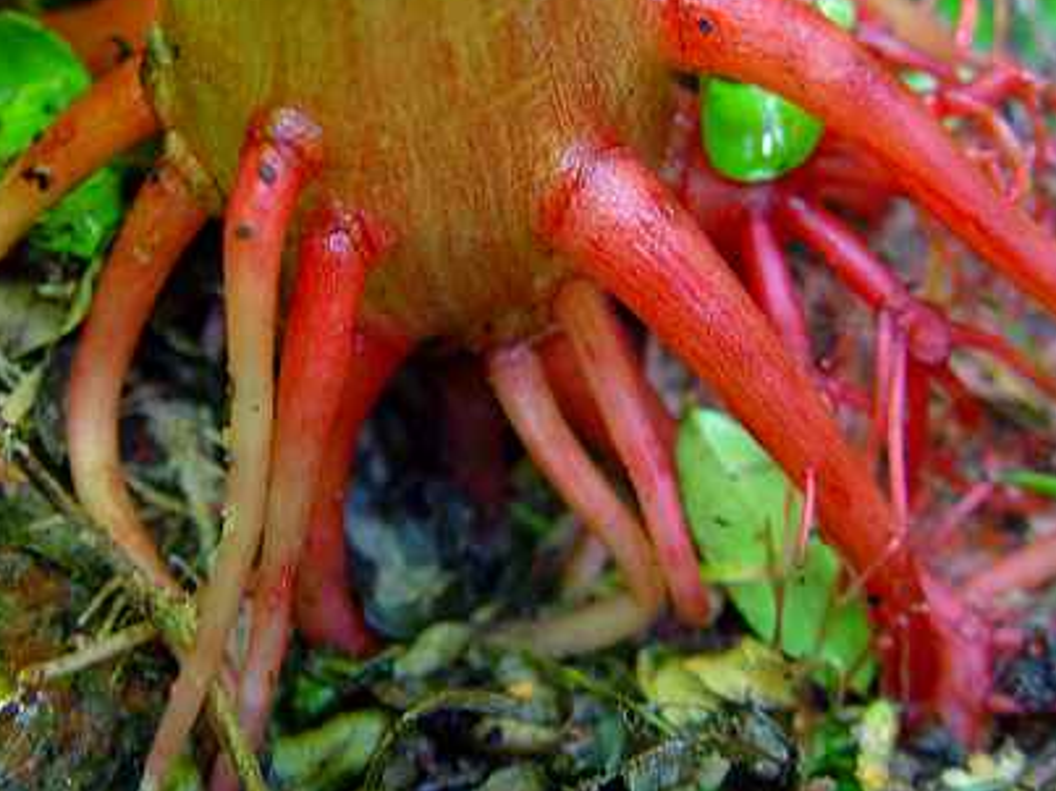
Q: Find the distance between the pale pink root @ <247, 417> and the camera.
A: 5.6in
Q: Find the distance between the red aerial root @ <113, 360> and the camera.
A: 6.3in
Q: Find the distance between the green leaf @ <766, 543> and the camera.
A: 6.4in
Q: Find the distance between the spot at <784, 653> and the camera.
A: 6.5in
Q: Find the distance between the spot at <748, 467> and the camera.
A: 6.4in
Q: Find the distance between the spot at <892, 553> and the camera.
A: 6.2in
